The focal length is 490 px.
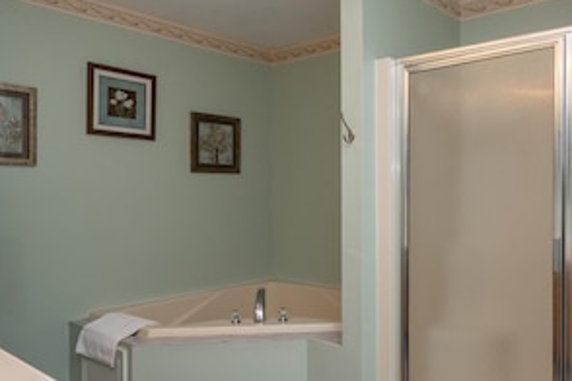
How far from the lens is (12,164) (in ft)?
8.69

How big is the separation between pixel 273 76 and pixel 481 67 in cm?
213

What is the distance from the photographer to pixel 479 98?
1954mm

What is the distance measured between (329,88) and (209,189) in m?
1.12

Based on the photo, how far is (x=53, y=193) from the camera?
279 centimetres

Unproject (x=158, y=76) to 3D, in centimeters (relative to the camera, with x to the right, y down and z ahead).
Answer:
(-79, -73, 319)

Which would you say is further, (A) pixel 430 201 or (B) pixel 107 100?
(B) pixel 107 100

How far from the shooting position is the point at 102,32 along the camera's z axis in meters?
2.94

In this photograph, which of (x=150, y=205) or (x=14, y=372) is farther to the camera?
(x=150, y=205)

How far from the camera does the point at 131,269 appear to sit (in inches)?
121

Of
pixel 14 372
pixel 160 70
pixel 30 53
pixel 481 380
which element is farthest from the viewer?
pixel 160 70

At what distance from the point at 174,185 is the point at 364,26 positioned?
5.62 ft

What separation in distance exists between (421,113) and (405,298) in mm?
851

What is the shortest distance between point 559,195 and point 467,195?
14.4 inches

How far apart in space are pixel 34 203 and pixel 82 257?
0.40 metres

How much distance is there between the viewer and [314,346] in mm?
2377

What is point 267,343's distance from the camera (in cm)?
240

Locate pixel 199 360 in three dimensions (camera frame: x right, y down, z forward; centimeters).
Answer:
(-40, 82, 238)

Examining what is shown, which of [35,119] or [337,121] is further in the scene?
[337,121]

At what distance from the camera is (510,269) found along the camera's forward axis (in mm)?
1857

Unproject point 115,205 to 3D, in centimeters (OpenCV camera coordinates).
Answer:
(-101, 9, 303)

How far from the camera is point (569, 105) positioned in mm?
1683

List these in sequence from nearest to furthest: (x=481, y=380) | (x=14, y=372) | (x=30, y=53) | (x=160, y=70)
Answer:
(x=14, y=372) < (x=481, y=380) < (x=30, y=53) < (x=160, y=70)
